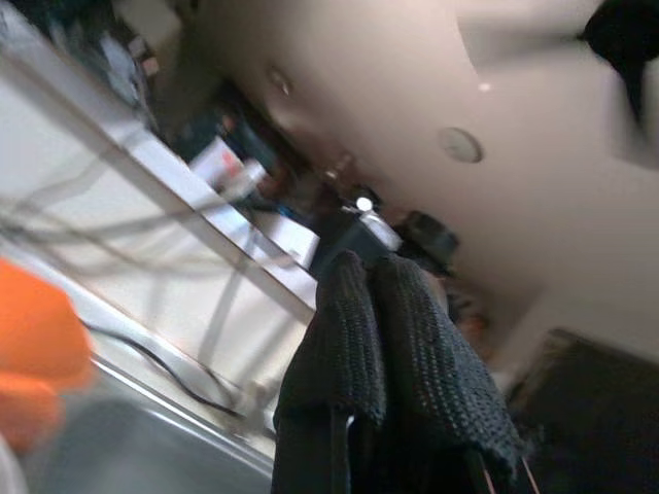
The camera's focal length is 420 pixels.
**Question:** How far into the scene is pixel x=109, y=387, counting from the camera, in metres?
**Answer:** 0.443m.

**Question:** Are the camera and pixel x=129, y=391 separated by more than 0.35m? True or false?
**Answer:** True.

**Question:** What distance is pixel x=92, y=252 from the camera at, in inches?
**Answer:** 20.1in.

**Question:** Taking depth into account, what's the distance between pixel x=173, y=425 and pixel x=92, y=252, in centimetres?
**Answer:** 23.4cm.

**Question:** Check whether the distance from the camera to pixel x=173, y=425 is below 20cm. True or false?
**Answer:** False.

